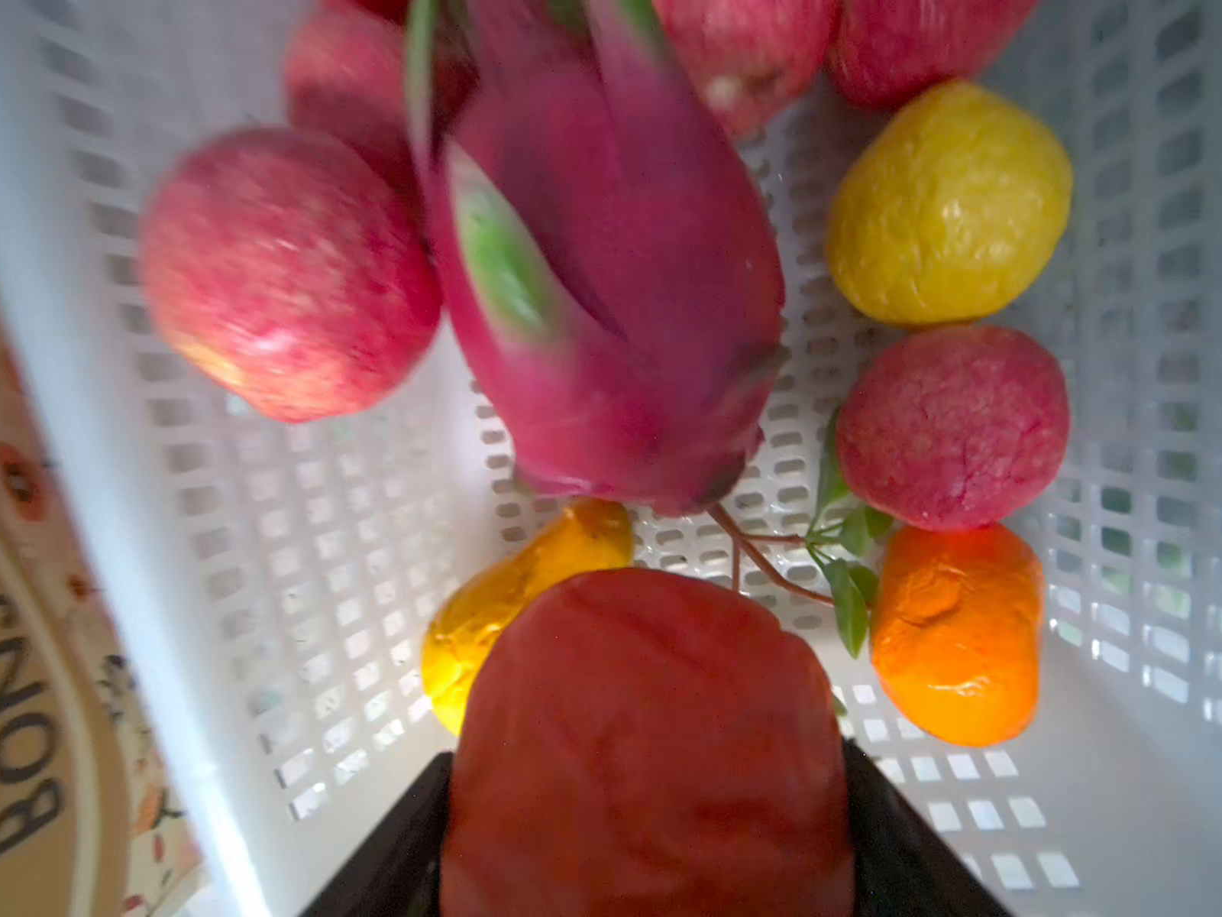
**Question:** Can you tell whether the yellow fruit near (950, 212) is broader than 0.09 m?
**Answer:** No

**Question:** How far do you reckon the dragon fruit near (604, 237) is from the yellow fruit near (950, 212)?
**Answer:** About 0.081 m

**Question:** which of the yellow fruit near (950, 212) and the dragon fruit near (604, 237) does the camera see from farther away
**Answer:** The yellow fruit

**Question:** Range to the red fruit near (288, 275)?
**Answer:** About 0.102 m

